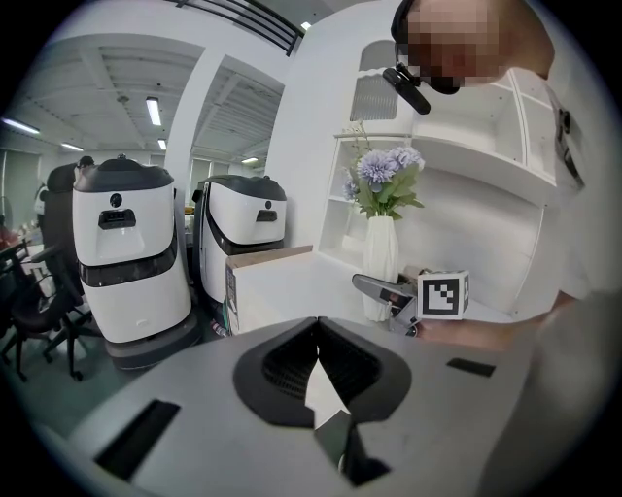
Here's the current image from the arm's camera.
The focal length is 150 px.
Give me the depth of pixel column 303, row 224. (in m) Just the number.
1.156
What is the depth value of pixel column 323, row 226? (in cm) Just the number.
62.7
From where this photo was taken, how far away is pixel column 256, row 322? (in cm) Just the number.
35.7
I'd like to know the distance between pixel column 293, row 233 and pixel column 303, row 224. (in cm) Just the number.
14.1
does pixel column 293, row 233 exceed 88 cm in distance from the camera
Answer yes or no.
Yes
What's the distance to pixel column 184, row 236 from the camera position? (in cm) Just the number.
116.9
